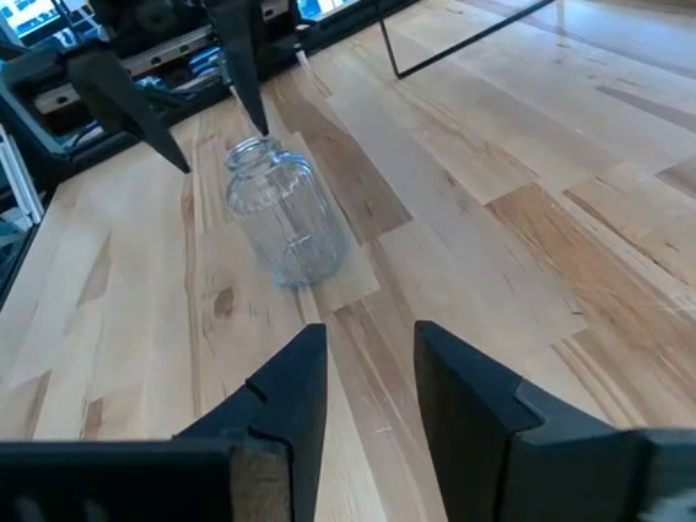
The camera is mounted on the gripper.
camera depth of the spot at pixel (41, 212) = 63.0 cm.
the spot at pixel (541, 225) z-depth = 29.7 cm.
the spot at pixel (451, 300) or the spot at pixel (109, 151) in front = The spot at pixel (451, 300).
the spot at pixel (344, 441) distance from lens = 23.8 cm.
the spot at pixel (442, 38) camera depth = 56.2 cm.
